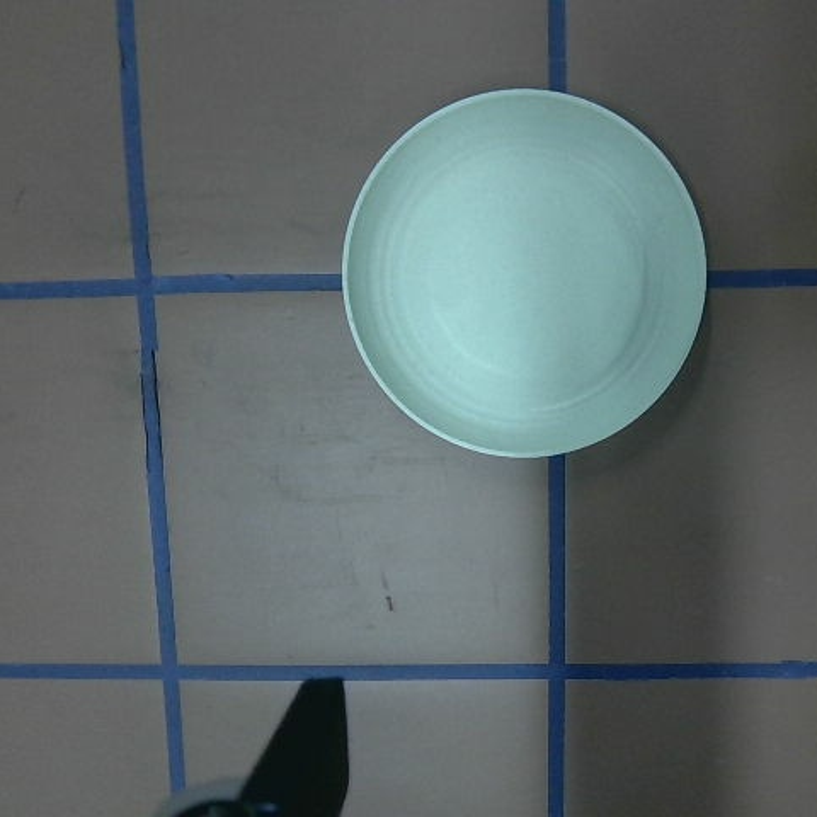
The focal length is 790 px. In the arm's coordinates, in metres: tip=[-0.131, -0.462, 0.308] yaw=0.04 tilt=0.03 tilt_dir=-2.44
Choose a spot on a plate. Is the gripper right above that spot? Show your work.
Plate: pixel (525, 259)
Going straight down, the gripper lands at: (552, 450)
Offset right in the image ≈ -0.016 m
Offset up in the image ≈ 0.108 m
Image right, in the arm's axes = (cos(yaw), sin(yaw)) = (cos(0.04), sin(0.04)) = (0.999, 0.040)
Image up, in the arm's axes = (-sin(yaw), cos(yaw)) = (-0.040, 0.999)
Move = offset right × image right + offset up × image up = -0.016 × (0.999, 0.040) + 0.108 × (-0.040, 0.999) = (-0.020, 0.107) m
Goal = tip + move = (-0.131, -0.462) + (-0.020, 0.107) = (-0.151, -0.355) m
Length of the move = √((-0.020)² + 0.107²) = 0.109 m
Lined up (within 0.02 m)? 0.109 ≥ 0.02, so no
